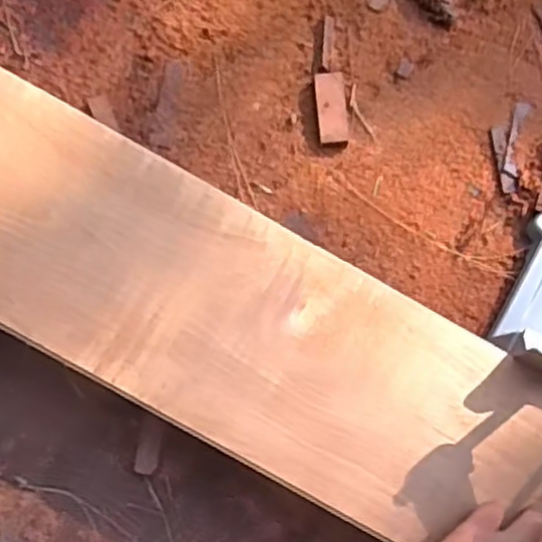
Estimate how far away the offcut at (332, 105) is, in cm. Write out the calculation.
Opposite edges: (328, 72), (336, 145)
Real size ≈ 6.8 cm
Size in the image = √((336 − 328)² + (145 − 72)²) = 73 px
Focal length ≈ 730 px
Depth = focal length × real size ÷ size in the image = 730 × 6.8 ÷ 73 = 68.0 cm
